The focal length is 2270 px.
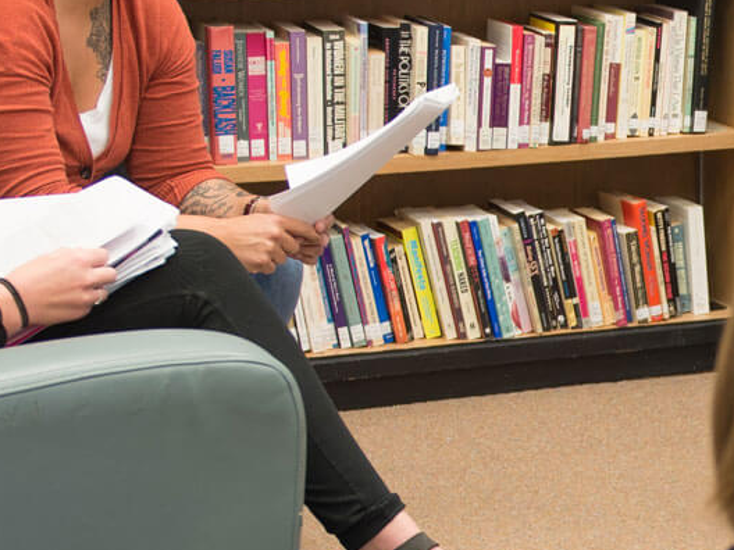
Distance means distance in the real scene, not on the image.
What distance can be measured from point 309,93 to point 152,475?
1.91m

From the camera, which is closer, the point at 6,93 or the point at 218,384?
the point at 218,384

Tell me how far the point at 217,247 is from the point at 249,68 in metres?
1.21

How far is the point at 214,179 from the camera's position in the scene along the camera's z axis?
3319 millimetres

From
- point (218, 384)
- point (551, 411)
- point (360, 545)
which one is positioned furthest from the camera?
point (551, 411)

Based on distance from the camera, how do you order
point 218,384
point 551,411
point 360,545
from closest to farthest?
1. point 218,384
2. point 360,545
3. point 551,411

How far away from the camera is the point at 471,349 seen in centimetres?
417

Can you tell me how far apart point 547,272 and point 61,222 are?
167 cm

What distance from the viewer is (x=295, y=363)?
2803mm

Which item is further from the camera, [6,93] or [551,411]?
[551,411]

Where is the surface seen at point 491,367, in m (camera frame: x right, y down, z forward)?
(0.23, 0.17, 4.23)

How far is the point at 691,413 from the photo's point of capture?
161 inches

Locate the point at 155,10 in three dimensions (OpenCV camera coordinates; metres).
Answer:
(-0.28, -0.37, 3.28)

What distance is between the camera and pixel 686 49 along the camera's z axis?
4.16 m

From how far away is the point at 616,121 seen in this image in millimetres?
4196

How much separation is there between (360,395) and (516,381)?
0.96ft

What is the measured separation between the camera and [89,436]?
7.15 feet

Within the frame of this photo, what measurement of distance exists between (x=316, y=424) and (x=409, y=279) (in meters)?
1.38

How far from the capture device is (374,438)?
4031mm

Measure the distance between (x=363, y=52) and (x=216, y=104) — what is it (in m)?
0.26

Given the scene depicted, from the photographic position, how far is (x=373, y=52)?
4.06 m

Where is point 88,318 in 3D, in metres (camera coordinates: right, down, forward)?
(-0.31, 0.05, 2.81)
